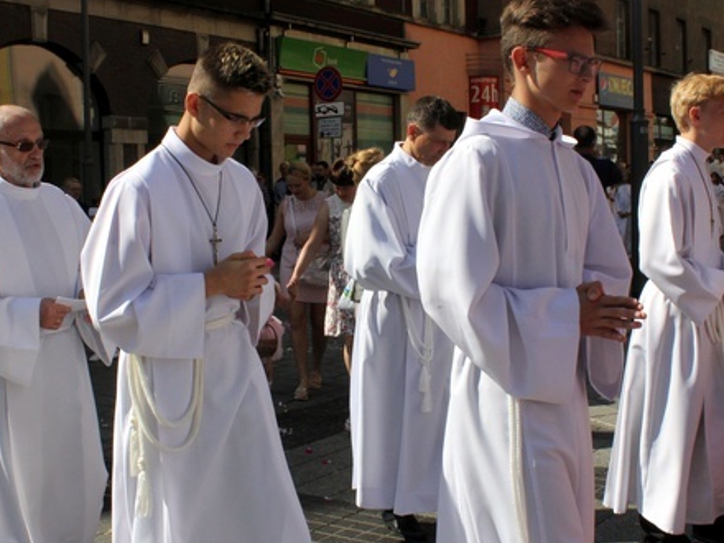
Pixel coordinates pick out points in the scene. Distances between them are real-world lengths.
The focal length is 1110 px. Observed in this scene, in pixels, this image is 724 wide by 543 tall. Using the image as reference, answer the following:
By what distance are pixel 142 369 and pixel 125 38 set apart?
1608 centimetres

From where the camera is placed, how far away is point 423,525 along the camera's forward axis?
539 centimetres

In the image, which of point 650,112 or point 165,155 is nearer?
point 165,155

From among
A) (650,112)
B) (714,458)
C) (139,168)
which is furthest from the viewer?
(650,112)

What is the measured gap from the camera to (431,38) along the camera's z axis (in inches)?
1056

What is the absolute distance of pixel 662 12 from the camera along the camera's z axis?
37.2 metres

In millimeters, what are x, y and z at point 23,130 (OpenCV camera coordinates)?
(-1359, -565, 4433)

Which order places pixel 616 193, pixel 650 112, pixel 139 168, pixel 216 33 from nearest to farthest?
pixel 139 168 → pixel 616 193 → pixel 216 33 → pixel 650 112

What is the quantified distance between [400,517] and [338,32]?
19.1m

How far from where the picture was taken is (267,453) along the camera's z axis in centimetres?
360

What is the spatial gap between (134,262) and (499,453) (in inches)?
50.2

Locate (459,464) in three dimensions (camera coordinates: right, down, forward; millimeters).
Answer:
(269, 532, 3049)

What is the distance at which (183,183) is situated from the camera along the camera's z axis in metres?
3.59

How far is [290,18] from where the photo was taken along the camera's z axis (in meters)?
22.0

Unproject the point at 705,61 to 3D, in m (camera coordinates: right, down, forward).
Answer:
(12.44, -7.61, 40.49)

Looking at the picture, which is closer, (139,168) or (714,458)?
(139,168)

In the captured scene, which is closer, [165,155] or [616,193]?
[165,155]

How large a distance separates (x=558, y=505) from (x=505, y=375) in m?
0.37

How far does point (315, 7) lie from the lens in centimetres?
2288

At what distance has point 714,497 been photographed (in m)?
4.78

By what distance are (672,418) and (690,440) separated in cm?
12

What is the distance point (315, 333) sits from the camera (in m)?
9.38

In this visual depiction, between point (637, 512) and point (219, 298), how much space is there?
9.45ft
